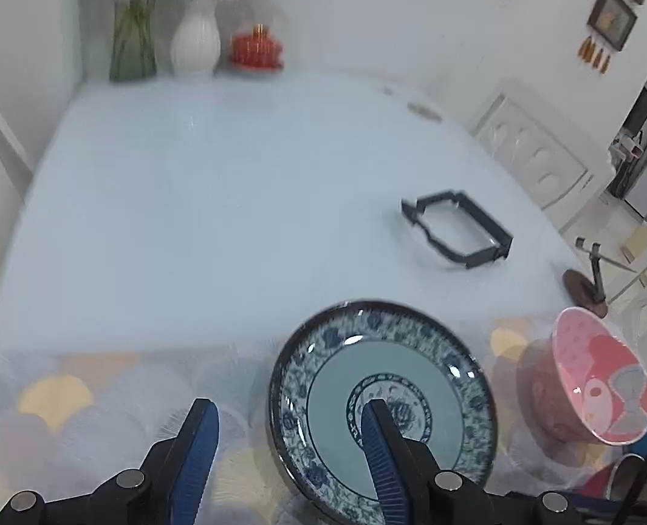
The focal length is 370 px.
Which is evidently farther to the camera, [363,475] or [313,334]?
[313,334]

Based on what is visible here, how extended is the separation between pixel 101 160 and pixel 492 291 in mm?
485

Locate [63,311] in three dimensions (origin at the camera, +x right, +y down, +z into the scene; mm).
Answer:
(-205, 33, 242)

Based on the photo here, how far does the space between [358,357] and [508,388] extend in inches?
5.88

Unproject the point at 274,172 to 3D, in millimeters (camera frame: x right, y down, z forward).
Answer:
(-56, -110, 438)

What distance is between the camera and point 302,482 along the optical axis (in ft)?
0.614

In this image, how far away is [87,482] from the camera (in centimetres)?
15.8

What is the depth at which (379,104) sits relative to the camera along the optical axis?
0.717 metres

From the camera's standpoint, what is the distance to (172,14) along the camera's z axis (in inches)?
20.92

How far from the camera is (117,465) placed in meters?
0.173

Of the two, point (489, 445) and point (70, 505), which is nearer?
point (70, 505)

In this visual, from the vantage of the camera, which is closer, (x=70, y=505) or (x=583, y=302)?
(x=70, y=505)

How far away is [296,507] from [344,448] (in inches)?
1.98

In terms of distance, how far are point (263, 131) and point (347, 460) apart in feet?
1.448

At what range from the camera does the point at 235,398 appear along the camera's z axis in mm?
227

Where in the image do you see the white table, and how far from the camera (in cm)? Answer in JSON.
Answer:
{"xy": [230, 199], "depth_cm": 38.2}

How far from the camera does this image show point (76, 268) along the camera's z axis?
273mm

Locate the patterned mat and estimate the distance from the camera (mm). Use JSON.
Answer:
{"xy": [96, 394], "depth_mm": 199}

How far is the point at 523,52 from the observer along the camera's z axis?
2.817 ft
